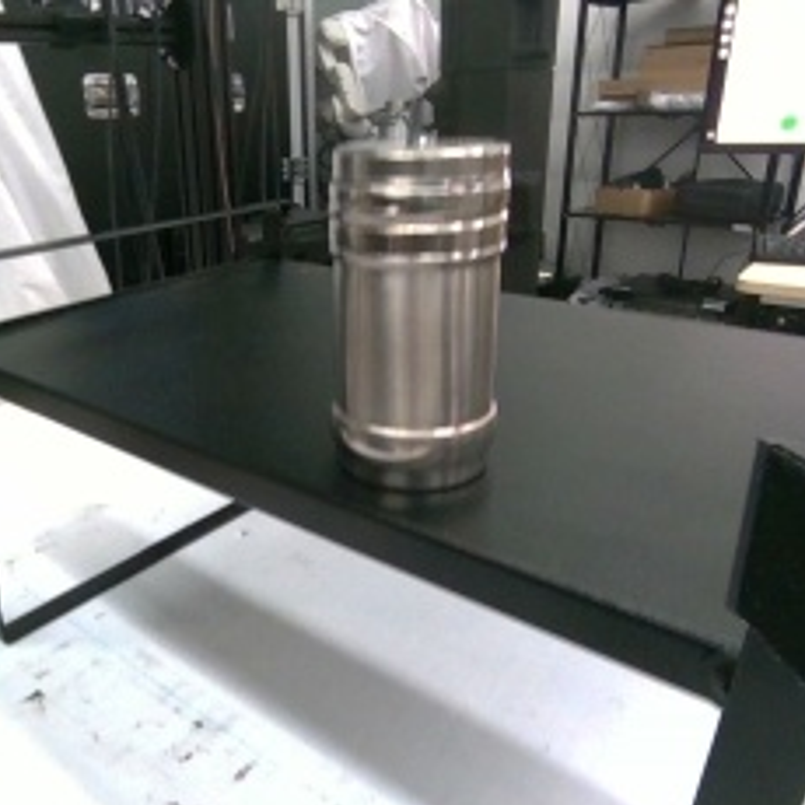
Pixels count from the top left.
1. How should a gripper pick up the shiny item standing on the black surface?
Grip its sides firmly, keeping it upright.
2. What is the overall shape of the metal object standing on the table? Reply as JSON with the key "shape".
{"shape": "cylinder"}
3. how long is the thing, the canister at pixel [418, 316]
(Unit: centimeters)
8
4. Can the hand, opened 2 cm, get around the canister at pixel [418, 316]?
no
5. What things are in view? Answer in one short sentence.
A metal container stands on a black tabletop, with shelves, boxes and part of a screen behind it.
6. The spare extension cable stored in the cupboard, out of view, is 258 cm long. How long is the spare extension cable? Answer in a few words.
258 cm
